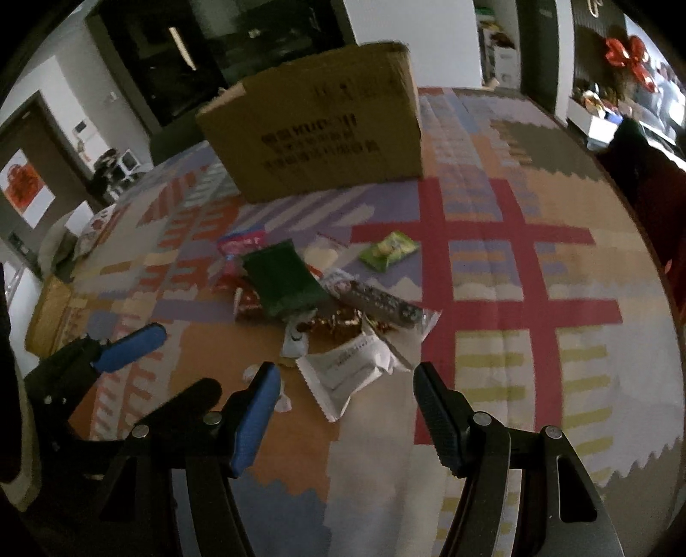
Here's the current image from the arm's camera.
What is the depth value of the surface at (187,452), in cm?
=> The surface at (187,452) sits about 5.6 centimeters away.
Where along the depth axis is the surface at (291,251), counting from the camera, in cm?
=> 23.8 centimeters from the camera.
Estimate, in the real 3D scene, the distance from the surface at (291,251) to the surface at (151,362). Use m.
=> Around 0.213 meters, point to point.
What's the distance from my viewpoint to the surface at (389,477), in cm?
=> It's roughly 14.1 centimeters from the lens.
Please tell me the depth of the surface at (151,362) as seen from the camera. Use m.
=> Its depth is about 0.238 meters.
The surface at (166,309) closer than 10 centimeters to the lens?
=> no
